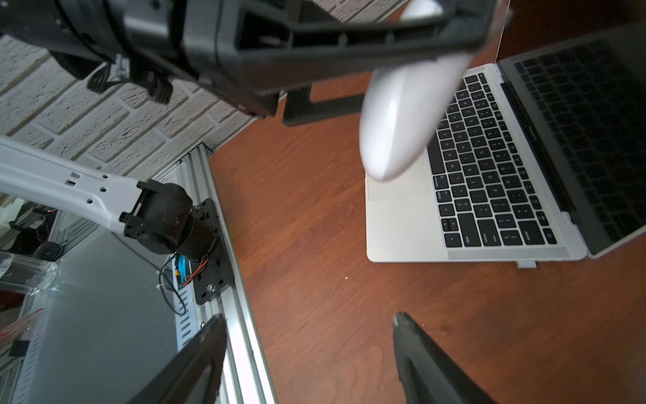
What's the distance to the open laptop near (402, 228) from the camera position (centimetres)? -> 30.8 cm
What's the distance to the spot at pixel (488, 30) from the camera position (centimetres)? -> 8.4 cm
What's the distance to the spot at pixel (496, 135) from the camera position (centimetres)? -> 31.8 cm
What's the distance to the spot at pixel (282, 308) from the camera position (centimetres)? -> 32.4 cm
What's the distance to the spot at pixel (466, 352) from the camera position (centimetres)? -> 22.8 cm
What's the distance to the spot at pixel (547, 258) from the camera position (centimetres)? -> 23.5 cm
